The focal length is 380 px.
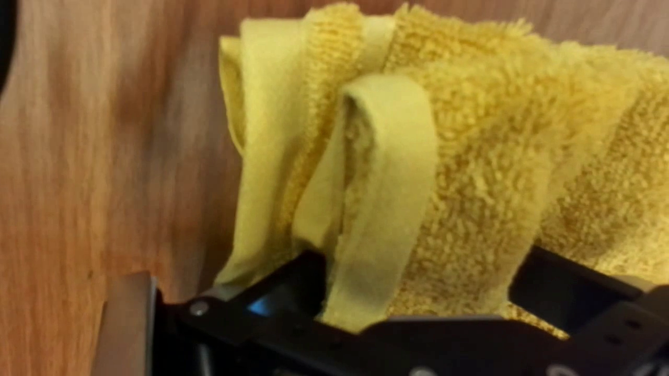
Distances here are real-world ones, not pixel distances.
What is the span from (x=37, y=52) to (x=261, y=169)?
0.249 feet

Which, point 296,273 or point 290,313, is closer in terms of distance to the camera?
point 290,313

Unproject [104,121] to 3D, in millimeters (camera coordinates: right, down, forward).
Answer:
(-75, -22, 125)

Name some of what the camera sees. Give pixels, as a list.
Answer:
- yellow towel (470, 136)

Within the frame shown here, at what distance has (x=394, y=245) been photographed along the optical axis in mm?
108

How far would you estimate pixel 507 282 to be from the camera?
120 mm

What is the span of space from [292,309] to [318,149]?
0.158 feet

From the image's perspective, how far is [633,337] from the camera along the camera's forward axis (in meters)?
0.081

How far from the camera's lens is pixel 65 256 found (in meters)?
0.141

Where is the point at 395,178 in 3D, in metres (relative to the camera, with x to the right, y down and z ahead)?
(0.016, -0.003, 0.099)

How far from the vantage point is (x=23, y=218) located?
0.131 m

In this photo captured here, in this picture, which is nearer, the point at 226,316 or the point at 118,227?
the point at 226,316

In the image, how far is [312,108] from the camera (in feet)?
0.363

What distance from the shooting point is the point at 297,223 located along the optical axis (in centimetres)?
12.6

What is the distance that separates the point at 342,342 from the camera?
8.0 cm

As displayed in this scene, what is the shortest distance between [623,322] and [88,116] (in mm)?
157

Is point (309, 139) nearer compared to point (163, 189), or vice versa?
point (309, 139)

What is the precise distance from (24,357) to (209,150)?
11.8 centimetres
